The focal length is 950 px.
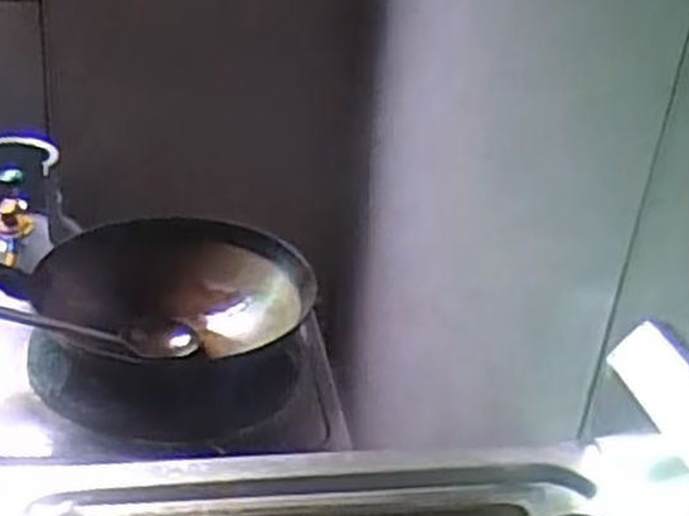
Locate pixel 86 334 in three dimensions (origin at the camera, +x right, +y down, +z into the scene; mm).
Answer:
(-314, 93, 1130)

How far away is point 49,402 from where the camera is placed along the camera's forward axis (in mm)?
1125

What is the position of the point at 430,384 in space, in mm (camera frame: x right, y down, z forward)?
(133, 208, 1617)

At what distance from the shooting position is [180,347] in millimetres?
1223

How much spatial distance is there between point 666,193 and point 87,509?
2.100 feet

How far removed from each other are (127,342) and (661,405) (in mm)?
622

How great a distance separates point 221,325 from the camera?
124.3cm

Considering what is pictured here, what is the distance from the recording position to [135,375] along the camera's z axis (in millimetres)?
1144

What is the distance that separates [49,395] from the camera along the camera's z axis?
1.128 metres

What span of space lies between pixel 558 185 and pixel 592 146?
92 mm

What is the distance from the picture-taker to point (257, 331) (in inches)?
48.65

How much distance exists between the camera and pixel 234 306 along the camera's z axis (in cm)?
126.8

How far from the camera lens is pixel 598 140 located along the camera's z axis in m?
1.143

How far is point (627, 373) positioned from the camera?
89.3 cm

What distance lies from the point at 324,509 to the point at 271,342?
0.367 m

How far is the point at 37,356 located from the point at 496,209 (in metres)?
0.679

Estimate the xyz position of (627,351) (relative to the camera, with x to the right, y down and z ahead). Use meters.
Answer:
(0.241, 0.084, 0.903)
